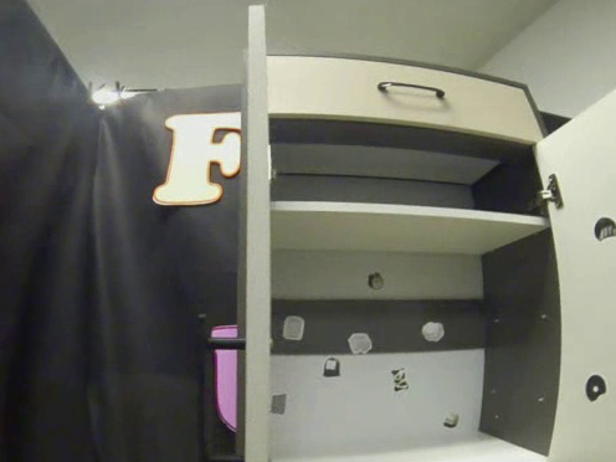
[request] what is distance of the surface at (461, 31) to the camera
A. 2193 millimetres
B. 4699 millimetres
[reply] A
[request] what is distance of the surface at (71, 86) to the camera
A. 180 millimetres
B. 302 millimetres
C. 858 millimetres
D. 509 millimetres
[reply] C
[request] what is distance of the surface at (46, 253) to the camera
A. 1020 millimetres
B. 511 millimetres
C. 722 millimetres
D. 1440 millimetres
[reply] C
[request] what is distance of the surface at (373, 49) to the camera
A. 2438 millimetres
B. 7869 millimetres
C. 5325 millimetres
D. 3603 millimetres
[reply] A
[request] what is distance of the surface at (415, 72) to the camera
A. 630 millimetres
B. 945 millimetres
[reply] A
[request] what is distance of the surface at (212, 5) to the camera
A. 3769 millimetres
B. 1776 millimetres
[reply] B
